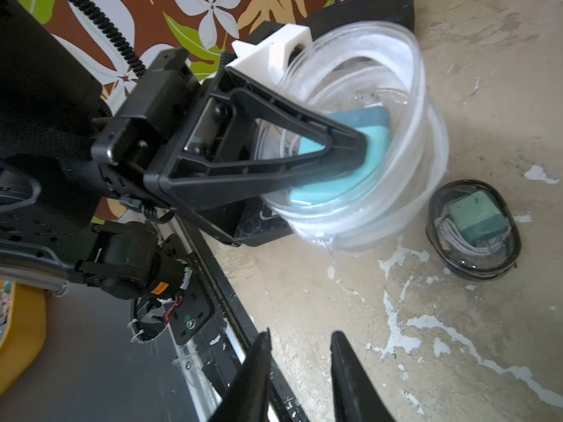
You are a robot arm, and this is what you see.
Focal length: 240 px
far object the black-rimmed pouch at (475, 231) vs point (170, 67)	the black-rimmed pouch at (475, 231)
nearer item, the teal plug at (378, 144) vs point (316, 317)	the teal plug at (378, 144)
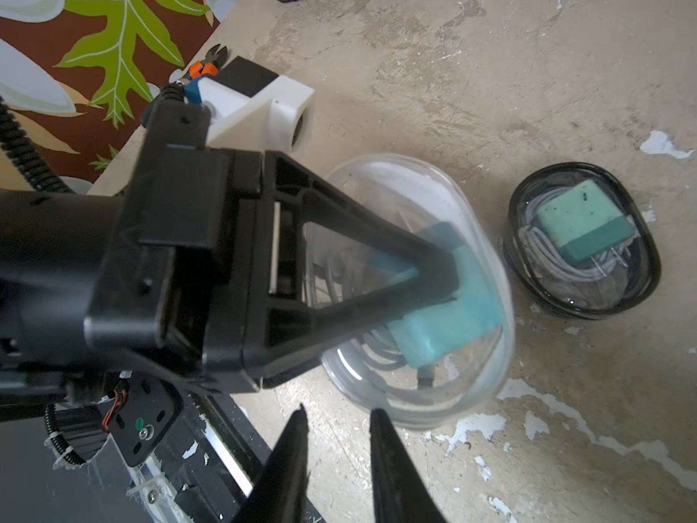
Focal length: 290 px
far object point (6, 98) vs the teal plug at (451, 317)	point (6, 98)
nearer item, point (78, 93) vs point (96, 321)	point (96, 321)
